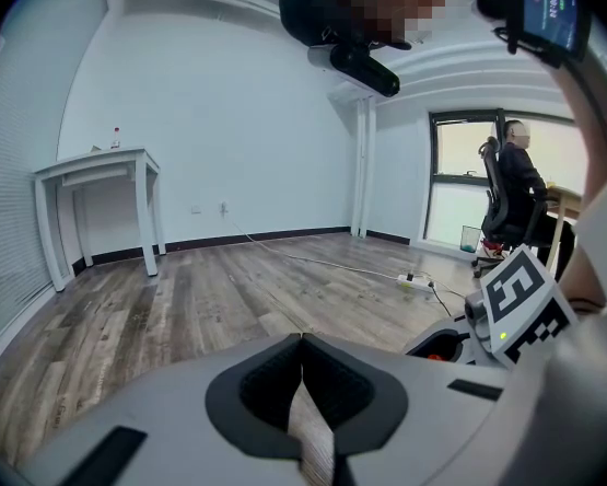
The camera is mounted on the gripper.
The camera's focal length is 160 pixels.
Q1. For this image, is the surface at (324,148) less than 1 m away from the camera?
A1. No.

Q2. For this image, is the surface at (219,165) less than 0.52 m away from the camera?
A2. No.

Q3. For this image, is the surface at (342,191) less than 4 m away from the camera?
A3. Yes.

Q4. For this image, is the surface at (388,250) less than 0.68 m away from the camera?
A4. No.

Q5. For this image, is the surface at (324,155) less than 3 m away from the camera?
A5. Yes.

